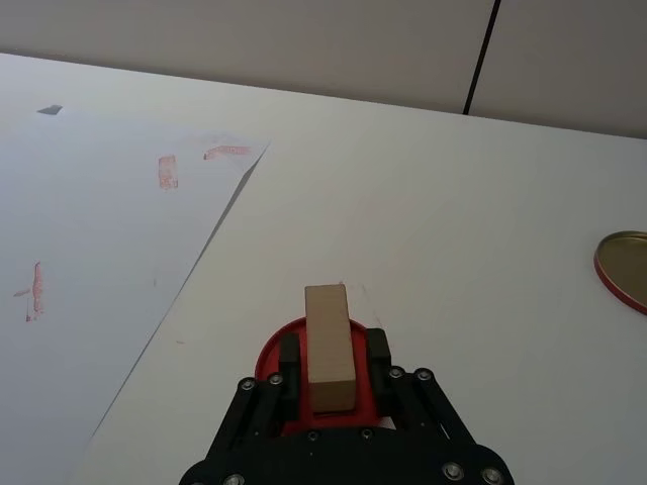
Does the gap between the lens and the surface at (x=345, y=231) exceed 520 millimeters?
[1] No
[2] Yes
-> [1]
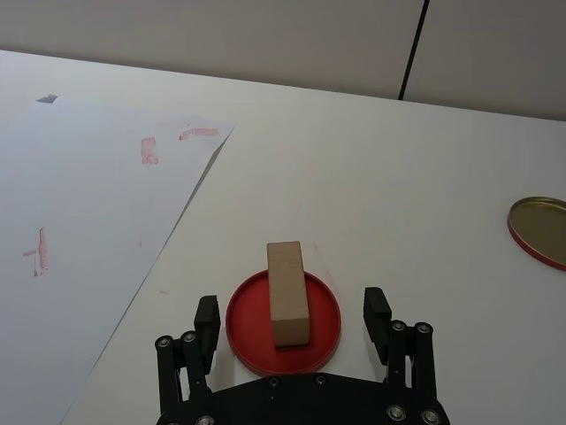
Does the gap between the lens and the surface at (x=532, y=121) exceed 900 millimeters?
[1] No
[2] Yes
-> [1]
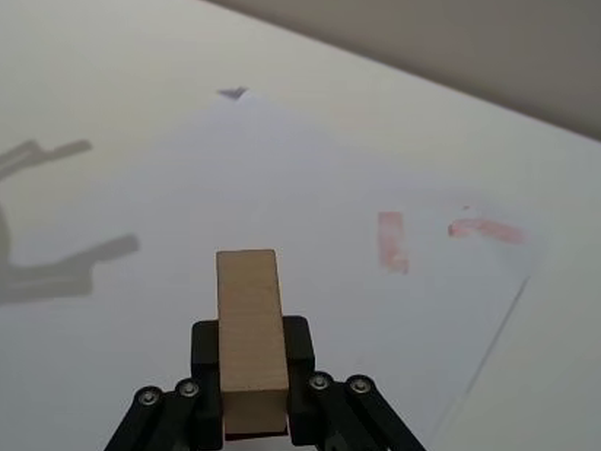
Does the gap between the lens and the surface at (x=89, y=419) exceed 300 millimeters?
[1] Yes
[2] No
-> [2]
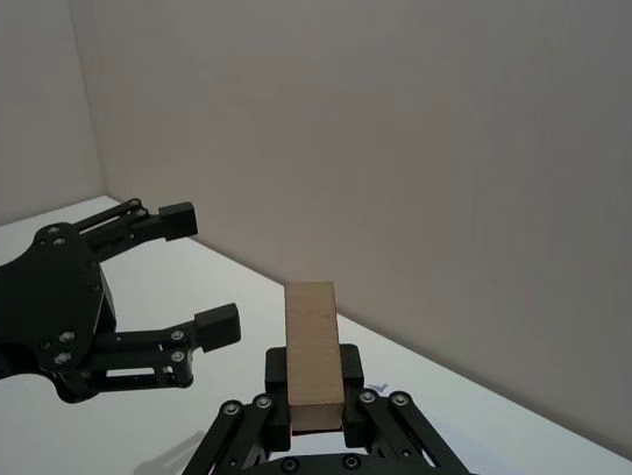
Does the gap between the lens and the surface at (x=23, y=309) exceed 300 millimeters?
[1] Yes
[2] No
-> [2]
